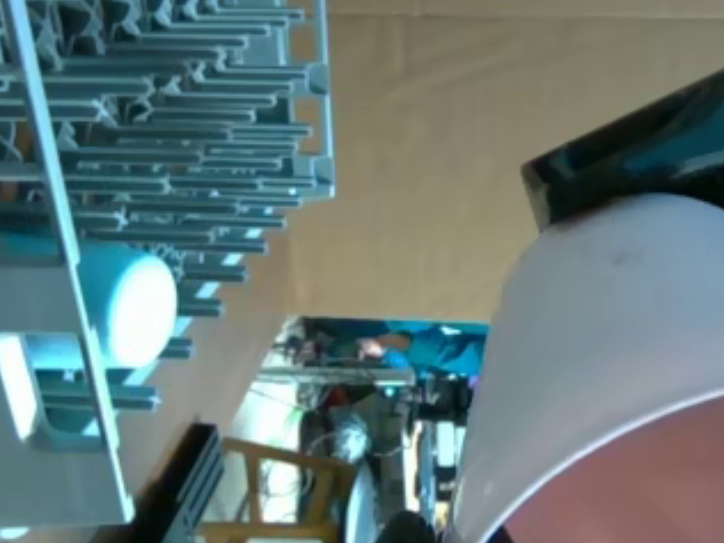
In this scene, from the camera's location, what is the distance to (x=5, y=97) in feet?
0.984

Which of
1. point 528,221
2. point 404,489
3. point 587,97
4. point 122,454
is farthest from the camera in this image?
point 404,489

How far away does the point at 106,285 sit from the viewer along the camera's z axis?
35.2cm

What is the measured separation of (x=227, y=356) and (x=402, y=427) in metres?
1.933

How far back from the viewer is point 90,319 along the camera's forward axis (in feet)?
1.141

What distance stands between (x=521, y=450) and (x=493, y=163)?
2.856 ft

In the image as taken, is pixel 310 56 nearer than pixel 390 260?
Yes

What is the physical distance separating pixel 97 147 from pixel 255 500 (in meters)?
2.187

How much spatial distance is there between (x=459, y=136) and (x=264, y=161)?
0.353 meters

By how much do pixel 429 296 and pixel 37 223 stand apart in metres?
0.726

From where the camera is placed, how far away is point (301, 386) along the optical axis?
3255 millimetres

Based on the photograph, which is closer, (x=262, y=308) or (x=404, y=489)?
(x=262, y=308)

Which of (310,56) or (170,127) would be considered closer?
(170,127)

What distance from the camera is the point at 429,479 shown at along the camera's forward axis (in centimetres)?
263.6

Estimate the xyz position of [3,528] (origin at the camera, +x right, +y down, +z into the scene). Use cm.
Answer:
(-17.8, 12.8, 38.6)

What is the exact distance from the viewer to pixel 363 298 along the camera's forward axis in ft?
3.406

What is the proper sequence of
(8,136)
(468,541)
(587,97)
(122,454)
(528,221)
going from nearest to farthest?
1. (468,541)
2. (8,136)
3. (122,454)
4. (587,97)
5. (528,221)

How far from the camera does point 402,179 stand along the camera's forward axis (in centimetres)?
94.9

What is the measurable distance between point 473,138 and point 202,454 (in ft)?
1.588

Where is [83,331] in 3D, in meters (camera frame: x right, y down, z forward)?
(-0.118, 0.026, 0.330)

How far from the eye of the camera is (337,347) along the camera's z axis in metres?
2.954

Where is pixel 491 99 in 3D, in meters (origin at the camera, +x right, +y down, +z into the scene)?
(0.156, -0.205, 0.882)

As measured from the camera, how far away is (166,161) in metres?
0.469
